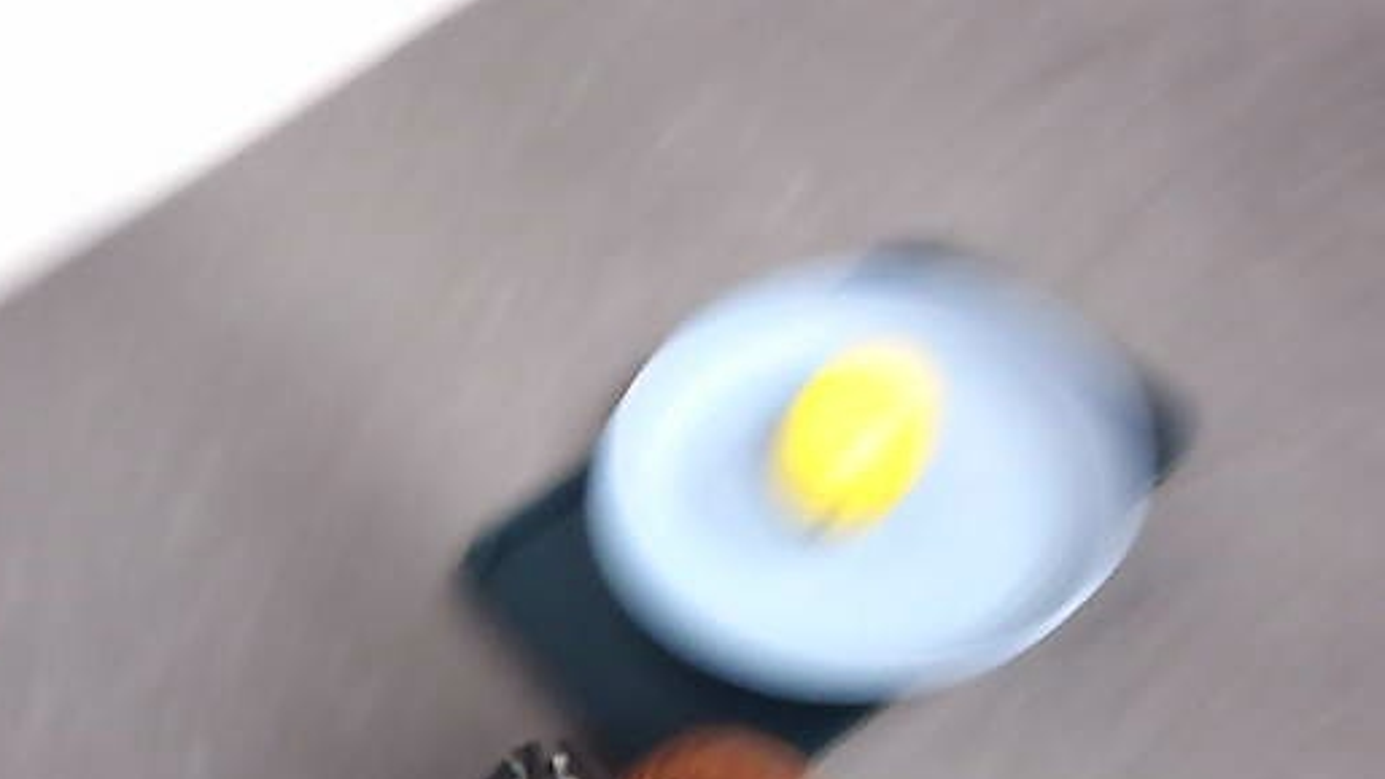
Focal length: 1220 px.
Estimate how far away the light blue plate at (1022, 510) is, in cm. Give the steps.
Real span ≈ 23.2 cm
Opposite edges: (590, 533), (1148, 421)
Span in the image = √((1148 - 590)² + (533 - 421)²) = 569 px
Distance = focal length · real span / span in the image = 1220 · 23.2 / 569 = 49.7 cm
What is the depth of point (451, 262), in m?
0.64
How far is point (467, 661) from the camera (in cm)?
50.7
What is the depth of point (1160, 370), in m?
0.52
